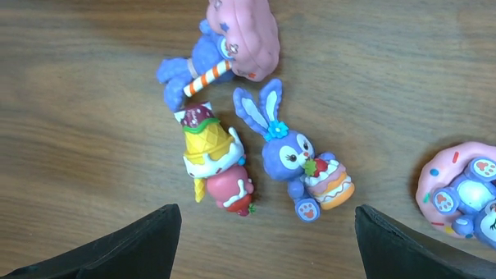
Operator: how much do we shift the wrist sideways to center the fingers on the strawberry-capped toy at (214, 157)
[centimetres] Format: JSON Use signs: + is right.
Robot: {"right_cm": -3.3}
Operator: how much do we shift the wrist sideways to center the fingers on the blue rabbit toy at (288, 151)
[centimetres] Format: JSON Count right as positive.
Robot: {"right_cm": 1.4}
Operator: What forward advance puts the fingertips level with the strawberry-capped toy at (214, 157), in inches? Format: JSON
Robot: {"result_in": 2.1}
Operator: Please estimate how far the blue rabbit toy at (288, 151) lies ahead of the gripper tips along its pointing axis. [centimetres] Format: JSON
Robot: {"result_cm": 5.5}
